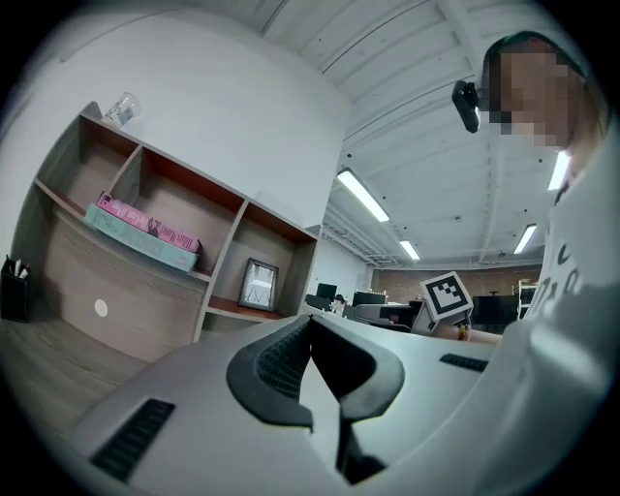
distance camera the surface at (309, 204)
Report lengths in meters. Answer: It's about 0.638 m away.
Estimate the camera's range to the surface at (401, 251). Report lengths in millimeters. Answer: The surface at (401, 251) sits about 4050 mm away.
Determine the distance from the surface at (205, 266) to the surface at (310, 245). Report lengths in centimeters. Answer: About 33.8 cm apart.
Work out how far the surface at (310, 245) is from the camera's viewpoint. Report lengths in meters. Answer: The surface at (310, 245) sits about 0.498 m away.
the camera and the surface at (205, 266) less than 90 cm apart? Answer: Yes
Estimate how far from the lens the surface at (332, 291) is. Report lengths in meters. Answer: It's roughly 3.177 m from the lens.
